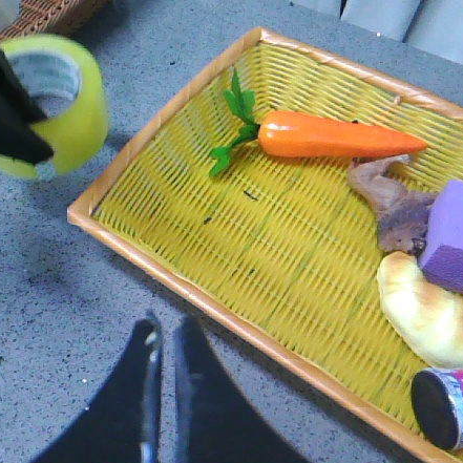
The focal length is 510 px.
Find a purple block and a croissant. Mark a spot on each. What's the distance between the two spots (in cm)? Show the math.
Purple block: at (456, 260), depth ≈ 37.0 cm
Croissant: at (444, 325), depth ≈ 34.7 cm
Offset in the image plane ≈ 4.6 cm
Depth offset = 37.0 - 34.7 = 2.3 cm
Total distance = sqrt(offset in the image plane^2 + depth offset^2) = sqrt(4.6^2 + 2.3^2) = 5.1 cm
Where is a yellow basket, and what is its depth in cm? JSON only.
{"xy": [267, 245], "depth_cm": 42.7}
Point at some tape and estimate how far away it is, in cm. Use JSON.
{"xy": [51, 64], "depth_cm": 41.1}
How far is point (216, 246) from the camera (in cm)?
42.5
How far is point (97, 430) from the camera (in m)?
0.072
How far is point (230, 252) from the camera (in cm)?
42.1
